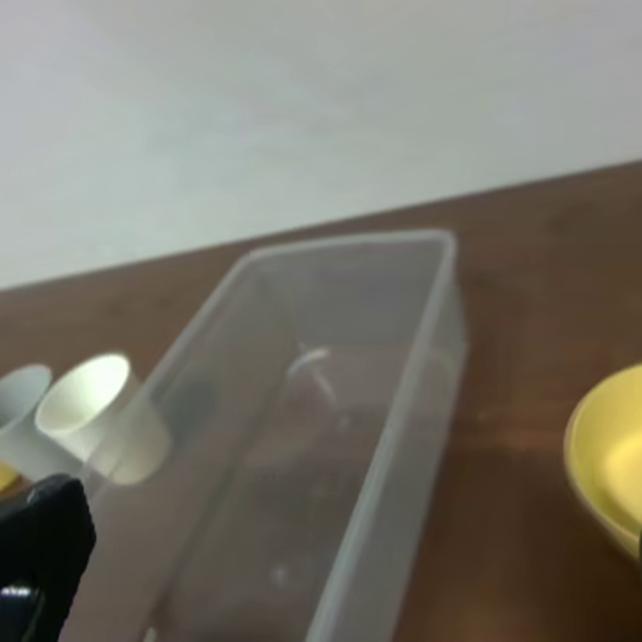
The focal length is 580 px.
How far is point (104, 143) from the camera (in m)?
0.671
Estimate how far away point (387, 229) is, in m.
0.612
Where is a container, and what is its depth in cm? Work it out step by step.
Pixel: (259, 543)
Edge pixels: (124, 418), (437, 460)
Size in pixels = sqrt((437 - 124)**2 + (460 - 418)**2) = 316 px
Actual size ~ 19.7 cm
Depth = focal length * actual size / size in pixels = 580 * 19.7 / 316 = 36.2 cm
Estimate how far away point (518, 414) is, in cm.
38.2
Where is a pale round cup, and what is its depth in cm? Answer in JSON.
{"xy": [32, 460], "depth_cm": 44.6}
